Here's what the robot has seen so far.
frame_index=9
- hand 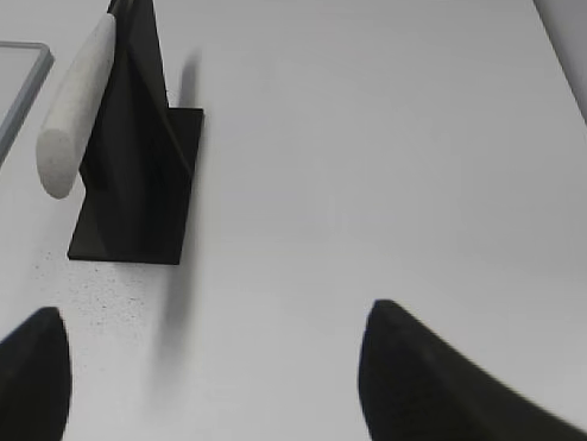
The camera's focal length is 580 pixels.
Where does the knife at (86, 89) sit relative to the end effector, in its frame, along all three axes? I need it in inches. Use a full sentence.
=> Seen from the gripper's frame, the fingertips reach the knife at (86, 89) by moving 2.4 inches to the left, 0.7 inches up and 7.5 inches forward.
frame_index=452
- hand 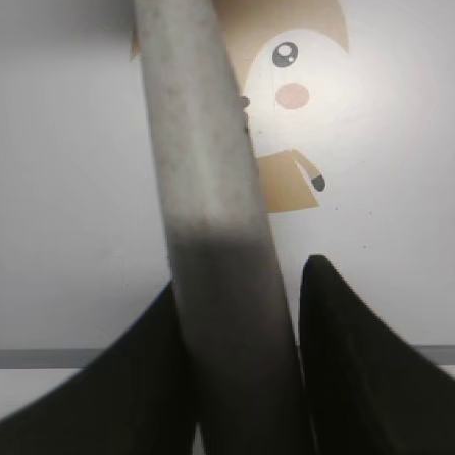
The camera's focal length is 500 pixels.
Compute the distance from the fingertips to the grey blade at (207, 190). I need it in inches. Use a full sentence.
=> Distance from the claw tips to the grey blade at (207, 190) is estimated at 1.8 inches.
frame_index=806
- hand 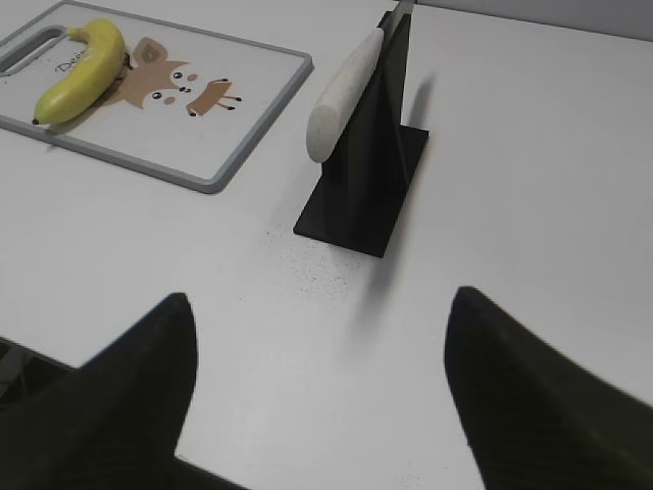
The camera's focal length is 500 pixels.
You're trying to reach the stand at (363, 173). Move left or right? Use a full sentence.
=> To grasp the stand at (363, 173), the jaws have to slide right.
